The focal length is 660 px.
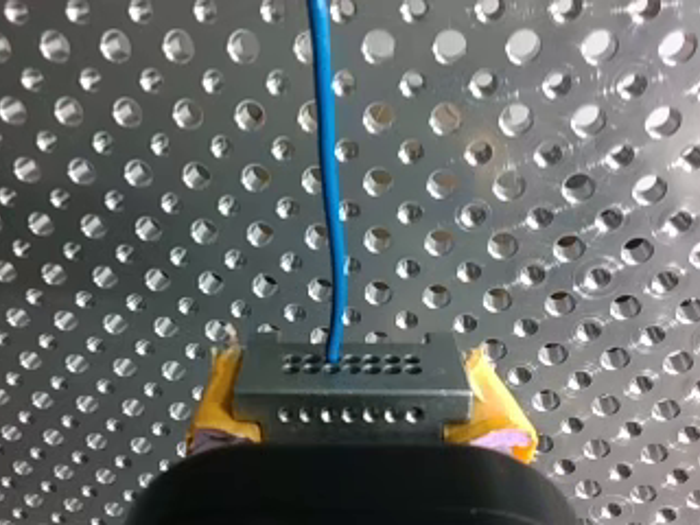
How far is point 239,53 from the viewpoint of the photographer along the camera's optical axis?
0.648 feet

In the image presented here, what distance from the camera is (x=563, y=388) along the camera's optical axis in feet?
0.765

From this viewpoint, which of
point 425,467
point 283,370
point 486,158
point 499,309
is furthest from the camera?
point 499,309

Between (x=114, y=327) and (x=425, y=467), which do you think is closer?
(x=425, y=467)

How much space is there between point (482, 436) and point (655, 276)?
0.122 m

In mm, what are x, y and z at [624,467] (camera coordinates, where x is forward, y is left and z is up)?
(247, -103, -77)

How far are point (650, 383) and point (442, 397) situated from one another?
0.466 ft

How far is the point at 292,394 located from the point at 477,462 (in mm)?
43

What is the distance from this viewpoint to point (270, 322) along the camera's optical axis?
9.41 inches

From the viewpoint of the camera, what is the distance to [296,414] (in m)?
0.118

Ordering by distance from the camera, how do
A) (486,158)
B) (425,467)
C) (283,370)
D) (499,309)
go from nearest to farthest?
(425,467) < (283,370) < (486,158) < (499,309)

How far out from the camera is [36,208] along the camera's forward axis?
231 mm

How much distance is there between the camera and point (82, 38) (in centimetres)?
20.2

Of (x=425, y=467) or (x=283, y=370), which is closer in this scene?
(x=425, y=467)

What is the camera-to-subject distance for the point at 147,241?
0.757 ft

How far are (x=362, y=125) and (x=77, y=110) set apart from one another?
94mm

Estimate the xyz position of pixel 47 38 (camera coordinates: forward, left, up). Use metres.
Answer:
(0.203, 0.093, 0.069)

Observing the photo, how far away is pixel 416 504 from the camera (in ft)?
0.246

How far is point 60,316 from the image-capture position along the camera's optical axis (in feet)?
0.827

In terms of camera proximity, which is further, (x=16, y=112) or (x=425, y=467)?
(x=16, y=112)

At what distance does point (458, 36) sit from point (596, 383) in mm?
127

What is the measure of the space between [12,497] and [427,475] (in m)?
0.291

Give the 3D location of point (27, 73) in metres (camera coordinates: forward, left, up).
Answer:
(0.210, 0.102, 0.060)
